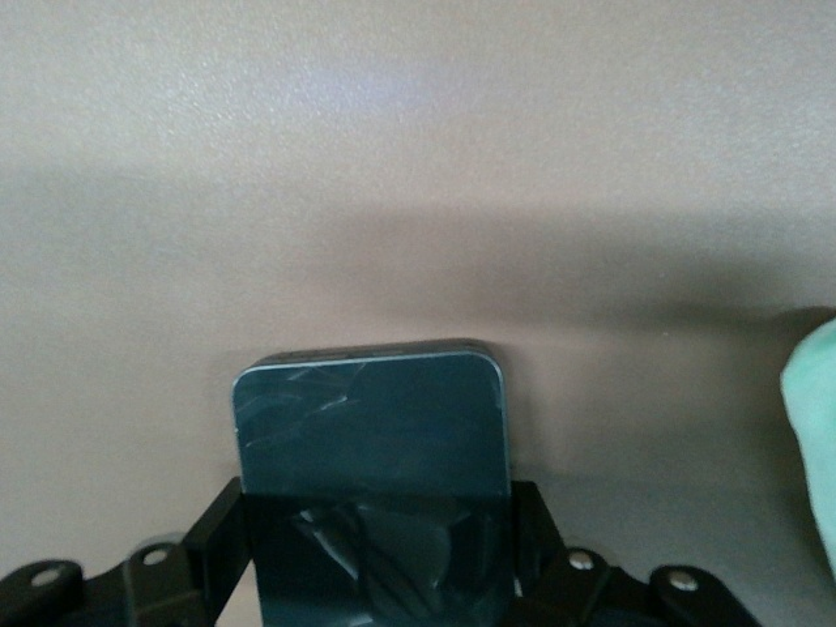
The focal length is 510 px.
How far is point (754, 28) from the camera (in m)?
0.12
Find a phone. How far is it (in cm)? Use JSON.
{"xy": [375, 480], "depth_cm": 14.0}
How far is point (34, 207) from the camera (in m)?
0.14
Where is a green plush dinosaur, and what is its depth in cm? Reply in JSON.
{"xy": [807, 378], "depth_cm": 12.4}
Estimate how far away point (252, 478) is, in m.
0.14
